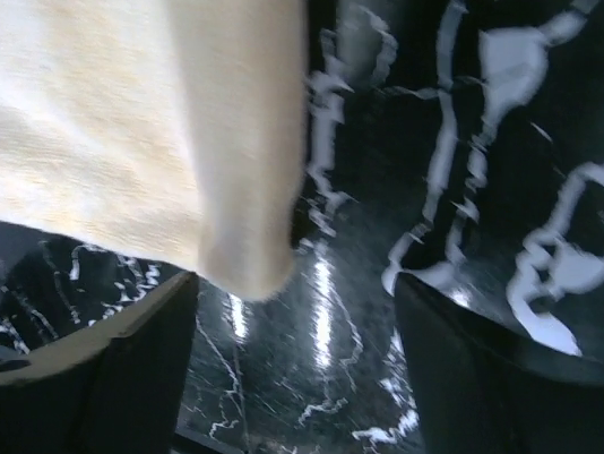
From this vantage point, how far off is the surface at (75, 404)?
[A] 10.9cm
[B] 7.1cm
B
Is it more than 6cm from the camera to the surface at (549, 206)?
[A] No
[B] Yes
B
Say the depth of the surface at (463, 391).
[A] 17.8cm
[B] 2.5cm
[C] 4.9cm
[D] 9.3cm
D
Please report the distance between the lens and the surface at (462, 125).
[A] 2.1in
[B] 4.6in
B
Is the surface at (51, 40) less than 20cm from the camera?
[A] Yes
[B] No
A
